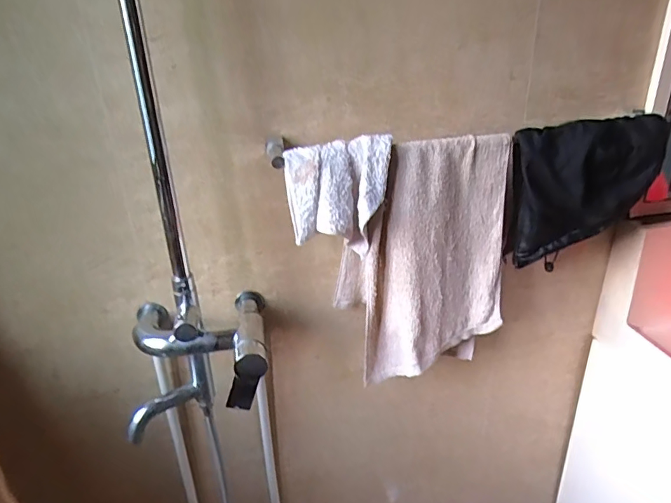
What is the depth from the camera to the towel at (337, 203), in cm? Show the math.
Opposite edges: (362, 135), (362, 256)
Physical size across the view ~ 16.0 cm
Apparent size = 256 - 135 = 121 px
Focal length ~ 480 px
Distance = focal length * physical size / apparent size = 480 * 16.0 / 121 = 63.5 cm
